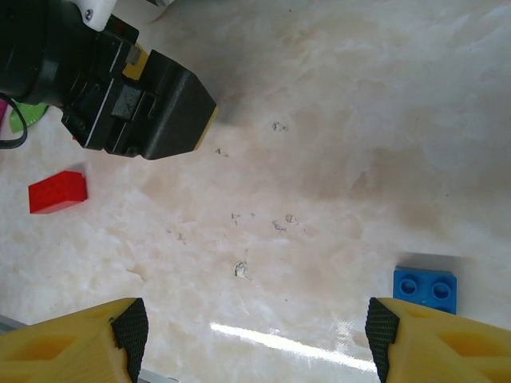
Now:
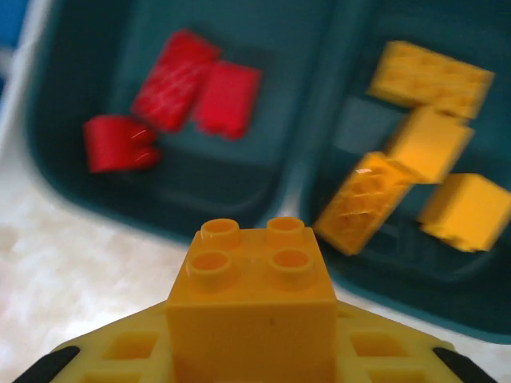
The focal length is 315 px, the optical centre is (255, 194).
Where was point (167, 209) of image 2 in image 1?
out of view
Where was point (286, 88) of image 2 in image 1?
out of view
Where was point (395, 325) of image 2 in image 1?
on the gripper
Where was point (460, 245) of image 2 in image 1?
out of view
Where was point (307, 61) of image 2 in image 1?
out of view
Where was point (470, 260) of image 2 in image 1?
out of view
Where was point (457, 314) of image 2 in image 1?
out of view
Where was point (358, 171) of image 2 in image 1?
out of view
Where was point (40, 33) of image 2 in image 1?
out of view
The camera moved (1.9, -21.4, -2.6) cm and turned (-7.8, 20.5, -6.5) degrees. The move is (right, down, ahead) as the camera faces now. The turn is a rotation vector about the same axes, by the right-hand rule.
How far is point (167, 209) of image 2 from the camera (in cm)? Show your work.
Match in image 1: out of view, so can't triangulate
Depth by eye ≈ 22.6 cm
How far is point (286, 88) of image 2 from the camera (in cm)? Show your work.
Match in image 1: out of view, so can't triangulate
Depth by eye ≈ 23.0 cm
